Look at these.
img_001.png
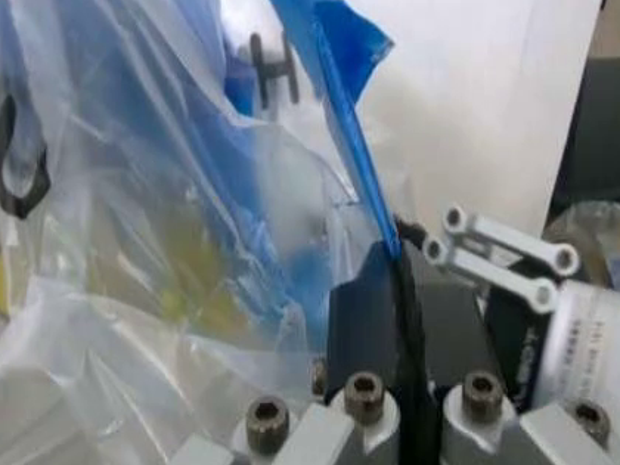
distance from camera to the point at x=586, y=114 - 104 cm
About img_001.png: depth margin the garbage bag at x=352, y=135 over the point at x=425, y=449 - 5 cm
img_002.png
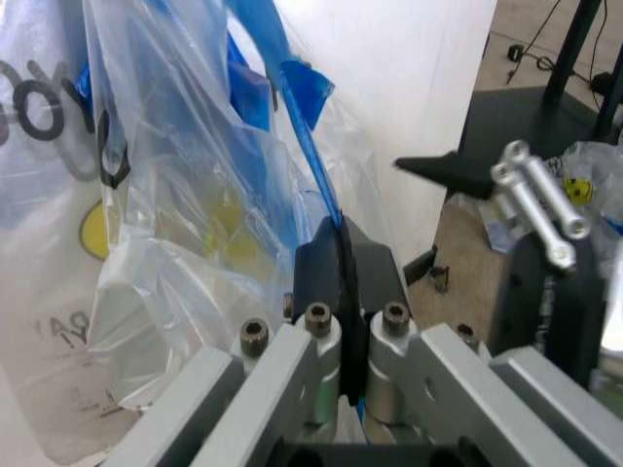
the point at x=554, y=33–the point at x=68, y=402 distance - 232 cm
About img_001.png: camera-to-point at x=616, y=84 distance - 113 cm
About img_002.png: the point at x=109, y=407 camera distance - 30 cm
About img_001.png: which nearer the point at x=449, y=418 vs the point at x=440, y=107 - the point at x=449, y=418
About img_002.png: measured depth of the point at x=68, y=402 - 28 cm
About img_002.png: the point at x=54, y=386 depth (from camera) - 27 cm
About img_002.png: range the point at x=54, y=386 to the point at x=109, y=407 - 5 cm
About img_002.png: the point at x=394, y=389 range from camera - 9 cm
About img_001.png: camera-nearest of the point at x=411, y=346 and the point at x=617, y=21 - the point at x=411, y=346
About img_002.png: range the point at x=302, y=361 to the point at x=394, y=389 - 3 cm
